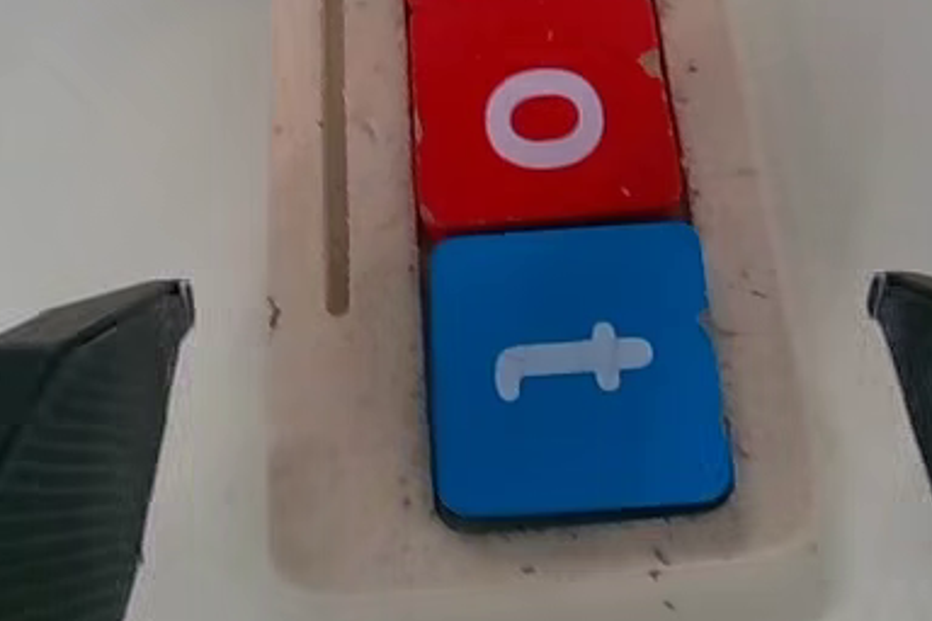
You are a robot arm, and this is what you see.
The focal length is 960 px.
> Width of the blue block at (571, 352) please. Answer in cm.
Measured across, the blue block at (571, 352) comes to 3.1 cm.
